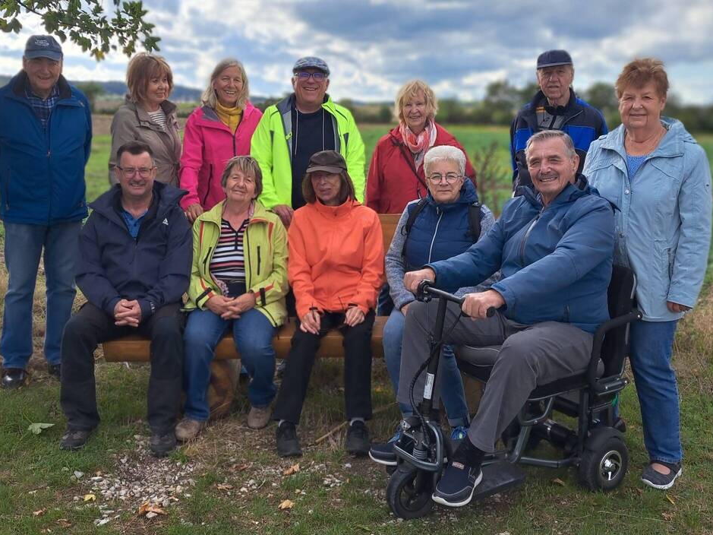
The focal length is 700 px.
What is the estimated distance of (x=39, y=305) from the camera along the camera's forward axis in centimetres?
708

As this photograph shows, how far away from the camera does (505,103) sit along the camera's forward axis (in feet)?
198

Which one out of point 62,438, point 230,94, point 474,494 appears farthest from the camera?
point 230,94

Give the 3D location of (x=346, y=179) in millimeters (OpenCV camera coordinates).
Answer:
(-72, -628, 5015)

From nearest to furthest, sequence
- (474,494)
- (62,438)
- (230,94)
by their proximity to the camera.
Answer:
(474,494)
(62,438)
(230,94)

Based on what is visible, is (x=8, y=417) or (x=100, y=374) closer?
(x=8, y=417)

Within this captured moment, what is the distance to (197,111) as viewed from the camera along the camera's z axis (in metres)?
5.58

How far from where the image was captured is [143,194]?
497 cm

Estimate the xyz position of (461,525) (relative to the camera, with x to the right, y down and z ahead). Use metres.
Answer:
(0.58, 1.43, 3.91)

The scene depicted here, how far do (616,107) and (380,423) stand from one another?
2687 millimetres

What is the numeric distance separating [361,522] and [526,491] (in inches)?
41.5

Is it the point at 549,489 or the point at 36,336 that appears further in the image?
the point at 36,336

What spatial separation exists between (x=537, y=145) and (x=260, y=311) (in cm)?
221

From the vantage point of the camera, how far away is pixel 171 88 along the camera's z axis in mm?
5641

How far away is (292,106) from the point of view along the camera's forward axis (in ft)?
18.2

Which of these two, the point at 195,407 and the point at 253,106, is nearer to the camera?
the point at 195,407

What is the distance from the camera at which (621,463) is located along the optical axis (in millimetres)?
4383

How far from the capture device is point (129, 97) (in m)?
5.53

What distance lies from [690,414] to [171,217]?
13.7ft

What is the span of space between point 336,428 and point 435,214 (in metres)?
1.67

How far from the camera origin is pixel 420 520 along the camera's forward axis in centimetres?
394

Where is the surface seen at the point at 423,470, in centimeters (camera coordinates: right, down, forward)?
(37, 112, 390)

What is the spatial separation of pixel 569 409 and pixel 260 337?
208 centimetres
